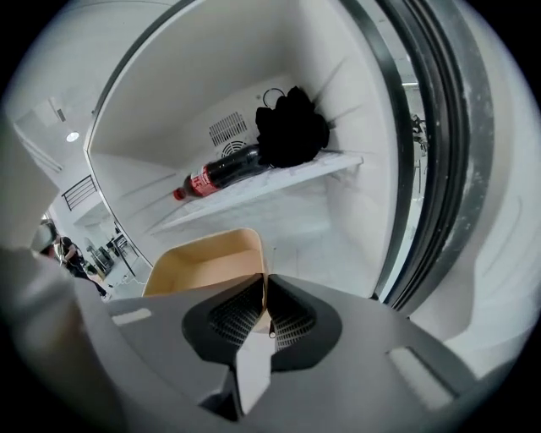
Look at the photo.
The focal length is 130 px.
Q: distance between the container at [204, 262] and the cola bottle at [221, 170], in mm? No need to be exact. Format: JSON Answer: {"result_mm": 165}
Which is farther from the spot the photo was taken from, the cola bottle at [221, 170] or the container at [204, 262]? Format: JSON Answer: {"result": "cola bottle"}
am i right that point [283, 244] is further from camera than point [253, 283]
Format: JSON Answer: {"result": true}
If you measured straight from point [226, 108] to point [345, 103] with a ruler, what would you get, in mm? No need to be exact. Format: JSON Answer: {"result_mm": 249}
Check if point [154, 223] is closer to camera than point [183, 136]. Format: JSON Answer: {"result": true}
